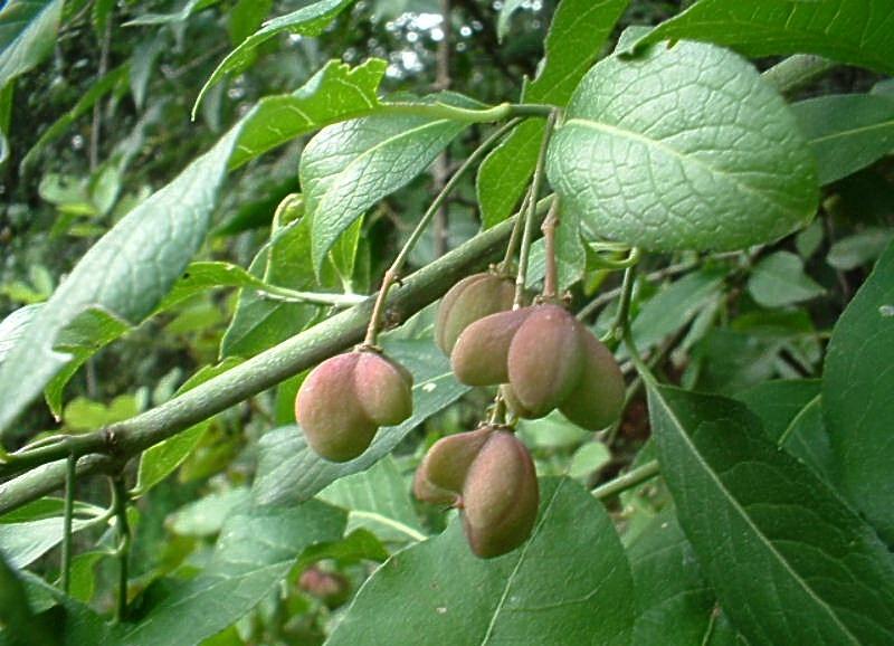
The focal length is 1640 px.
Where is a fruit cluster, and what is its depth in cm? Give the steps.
Position in the image: (478, 358)
Opposite edges: (308, 440), (619, 369)
Span in the image = sqrt((619 - 308)**2 + (440 - 369)**2) = 319 px
Real span ~ 3.7 cm
Distance = focal length * real span / span in the image = 1640 * 3.7 / 319 = 19.0 cm
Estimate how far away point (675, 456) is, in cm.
22.4
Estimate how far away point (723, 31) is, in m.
0.191
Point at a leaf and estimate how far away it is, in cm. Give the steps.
Position in the image: (504, 587)
Opposite edges: (330, 636), (627, 564)
Span in the image = sqrt((627 - 330)**2 + (636 - 564)**2) = 306 px
Real span ~ 4.0 cm
Distance = focal length * real span / span in the image = 1640 * 4.0 / 306 = 21.4 cm
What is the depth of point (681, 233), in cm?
17.1
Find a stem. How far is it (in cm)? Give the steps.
Position in the image: (421, 228)
Opposite edges: (363, 344), (513, 119)
Span in the image = sqrt((513 - 363)**2 + (344 - 119)**2) = 270 px
Real span ~ 3.4 cm
Distance = focal length * real span / span in the image = 1640 * 3.4 / 270 = 20.7 cm
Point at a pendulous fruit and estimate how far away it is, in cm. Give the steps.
Position in the image: (500, 496)
Opposite edges: (492, 557), (507, 431)
Span in the image = sqrt((507 - 492)**2 + (557 - 431)**2) = 127 px
Real span ~ 1.5 cm
Distance = focal length * real span / span in the image = 1640 * 1.5 / 127 = 19.4 cm
